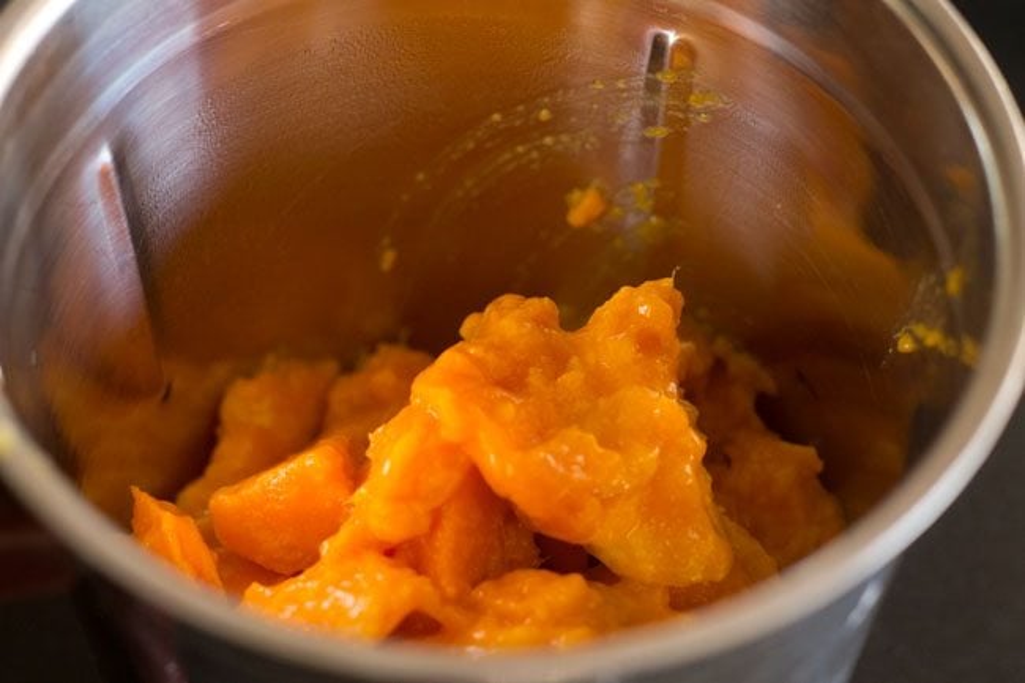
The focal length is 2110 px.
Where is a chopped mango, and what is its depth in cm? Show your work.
Position in the image: (585, 431)
Edge pixels: (475, 317), (724, 573)
Apparent span = √((724 − 475)² + (573 − 317)²) = 357 px
True span ≈ 4.2 cm
Depth = focal length × true span / apparent span = 2110 × 4.2 / 357 = 24.8 cm
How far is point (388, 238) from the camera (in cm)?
30.1
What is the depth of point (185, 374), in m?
0.295
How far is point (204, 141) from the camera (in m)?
0.278
